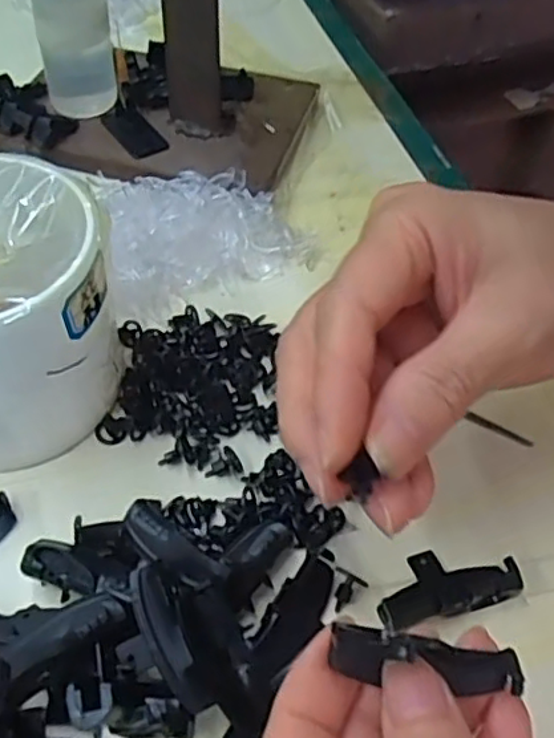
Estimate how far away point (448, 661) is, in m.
0.167
